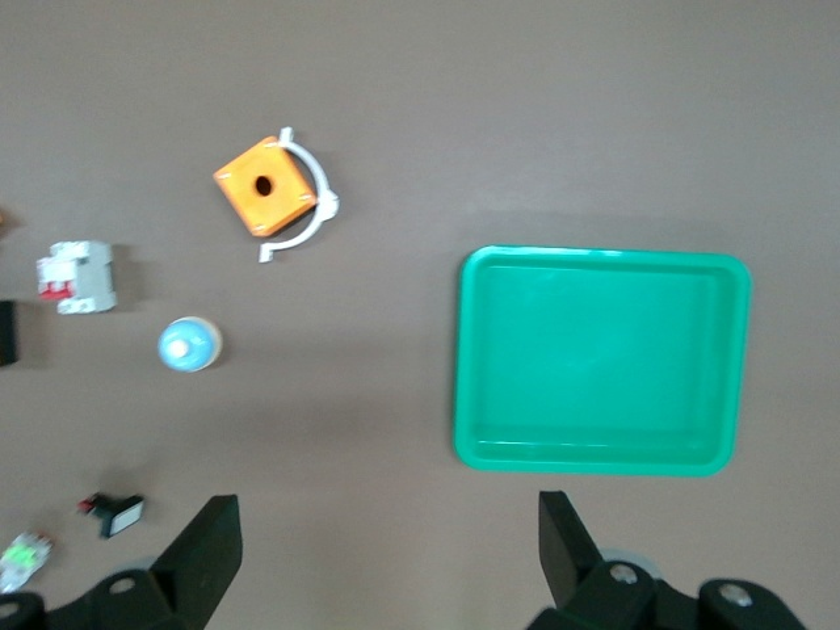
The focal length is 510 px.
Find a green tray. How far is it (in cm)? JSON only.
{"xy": [601, 355], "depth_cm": 60.9}
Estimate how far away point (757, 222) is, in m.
0.594
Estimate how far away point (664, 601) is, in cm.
10.1
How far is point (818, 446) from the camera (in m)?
0.626
